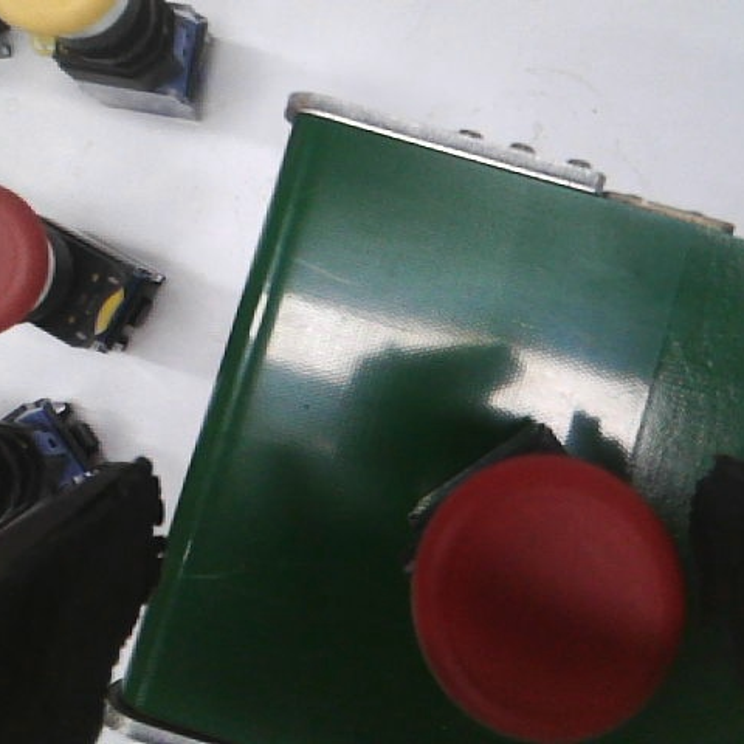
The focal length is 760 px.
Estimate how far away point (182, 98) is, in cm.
24.0
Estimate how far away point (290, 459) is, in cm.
18.4
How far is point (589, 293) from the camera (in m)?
0.185
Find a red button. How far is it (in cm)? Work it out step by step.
Position in the image: (549, 597)
Opposite edges: (413, 599), (682, 599)
Size in pixels = 682 - 413 = 269 px
Physical size ≈ 4.0 cm
Depth = focal length × physical size / size in pixels = 760 × 4.0 / 269 = 11.3 cm
